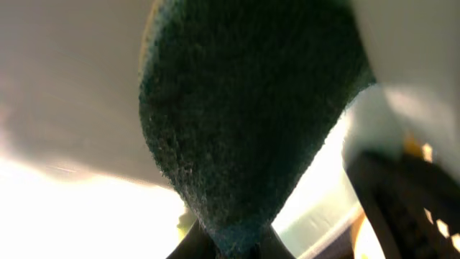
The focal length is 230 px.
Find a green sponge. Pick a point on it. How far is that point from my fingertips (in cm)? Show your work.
Where the fingertips would meet: at (228, 212), depth ≈ 9.5 cm
Green sponge: at (254, 73), depth ≈ 6.5 cm
Ahead = object depth − fingertip depth = 6.5 − 9.5 = -3.0 cm
Right of the fingertips ≈ 0.7 cm
Down from the fingertips ≈ -5.0 cm
Distance = √(ahead² + right² + down²) = √((-3.0)² + 0.7² + (-5.0)²) = 5.9 cm
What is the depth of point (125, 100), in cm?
6.9
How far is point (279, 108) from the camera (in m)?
0.068
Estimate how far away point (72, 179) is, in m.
0.079
